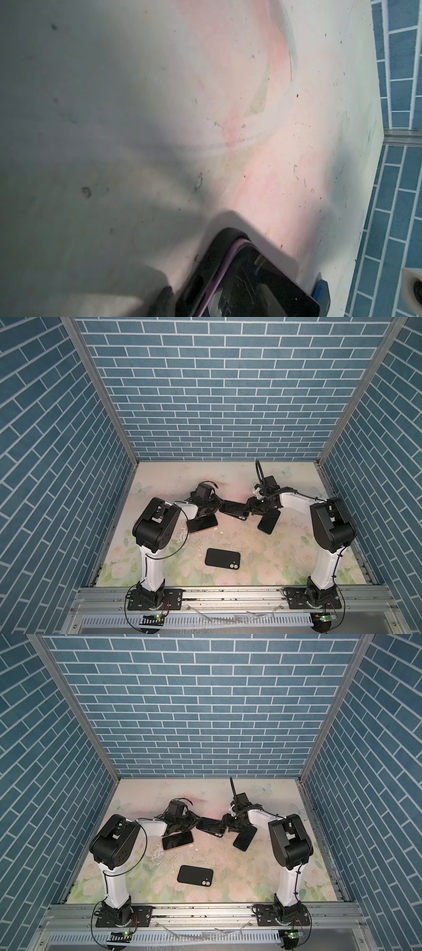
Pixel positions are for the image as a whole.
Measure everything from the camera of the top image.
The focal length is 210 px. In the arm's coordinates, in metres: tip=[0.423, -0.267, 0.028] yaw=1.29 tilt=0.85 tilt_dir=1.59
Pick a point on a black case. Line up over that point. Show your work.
Black case: pixel (207, 270)
Spot straight below the gripper: (200, 287)
Gap right in the image ≈ 0.008 m
Gap up in the image ≈ 0.002 m
Image right, in the arm's axes = (cos(yaw), sin(yaw)) = (cos(1.29), sin(1.29)) = (0.277, 0.961)
Image up, in the arm's axes = (-sin(yaw), cos(yaw)) = (-0.961, 0.277)
Move = gap right × image right + gap up × image up = 0.008 × (0.277, 0.961) + 0.002 × (-0.961, 0.277) = (0.000, 0.008) m
Goal = tip + move = (0.423, -0.267) + (0.000, 0.008) = (0.423, -0.259) m
Distance to move = √(0.000² + 0.008²) = 0.008 m
Lined up before the move (within 0.02 m)? 0.008 < 0.02, so yes
